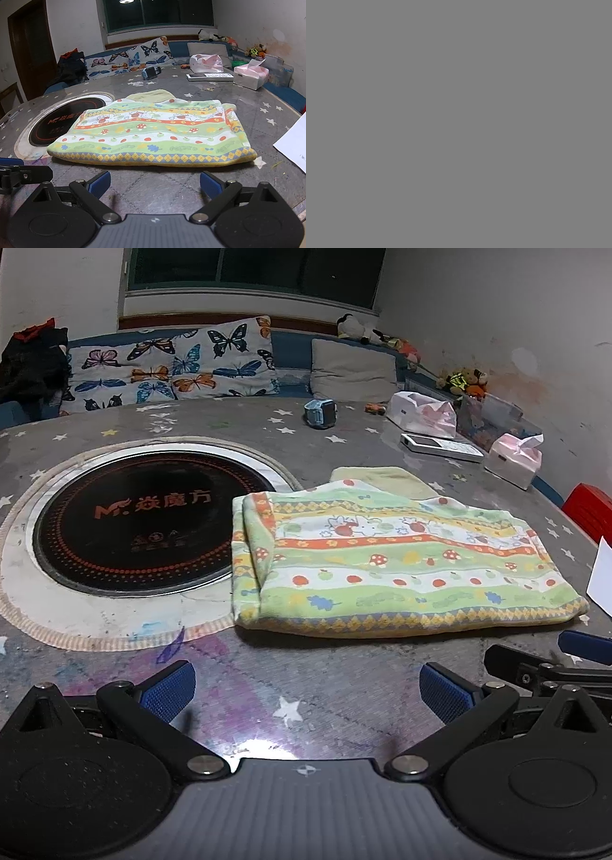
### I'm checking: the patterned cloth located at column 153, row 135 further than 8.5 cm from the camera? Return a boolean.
true

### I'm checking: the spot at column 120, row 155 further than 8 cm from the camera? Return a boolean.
true

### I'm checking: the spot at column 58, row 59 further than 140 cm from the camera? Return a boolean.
true

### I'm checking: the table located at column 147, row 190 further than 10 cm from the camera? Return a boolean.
true

